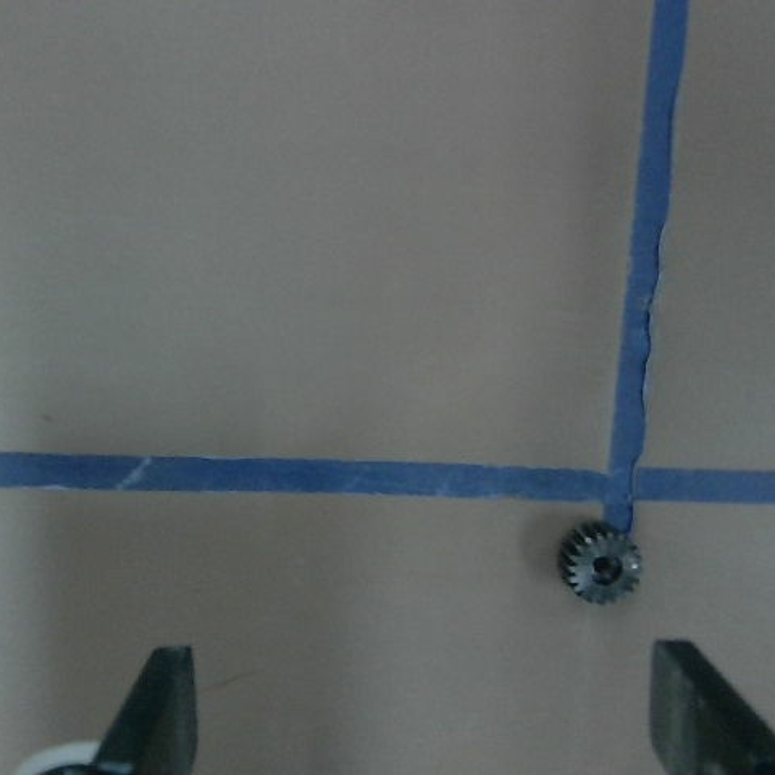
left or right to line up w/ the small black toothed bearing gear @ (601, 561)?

Right

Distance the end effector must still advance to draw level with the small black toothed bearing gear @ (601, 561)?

5.9 centimeters

